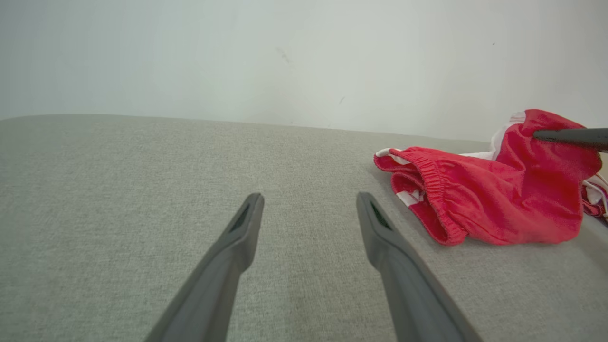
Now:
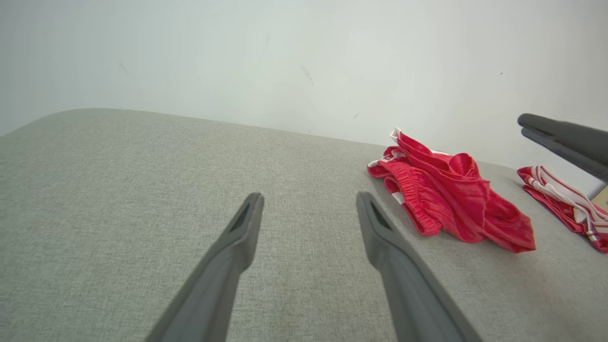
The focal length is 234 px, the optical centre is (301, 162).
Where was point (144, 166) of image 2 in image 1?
[75, 190]
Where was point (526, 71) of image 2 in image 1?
[517, 42]
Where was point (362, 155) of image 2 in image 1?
[353, 146]
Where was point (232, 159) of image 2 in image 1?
[195, 168]
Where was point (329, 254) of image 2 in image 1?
[327, 292]
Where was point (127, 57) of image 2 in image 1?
[70, 51]
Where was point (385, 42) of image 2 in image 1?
[369, 16]
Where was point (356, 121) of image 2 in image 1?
[343, 107]
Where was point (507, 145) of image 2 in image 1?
[498, 121]
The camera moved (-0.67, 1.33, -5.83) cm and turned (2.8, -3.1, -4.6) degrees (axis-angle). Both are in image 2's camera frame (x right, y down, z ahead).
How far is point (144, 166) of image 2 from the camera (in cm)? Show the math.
Match in image 1: (75, 190)
Lens distortion: too large to triangulate
Depth ≈ 25.6 cm
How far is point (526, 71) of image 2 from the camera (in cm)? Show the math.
Match in image 1: (517, 42)
Lens distortion: too large to triangulate
Depth ≈ 63.4 cm
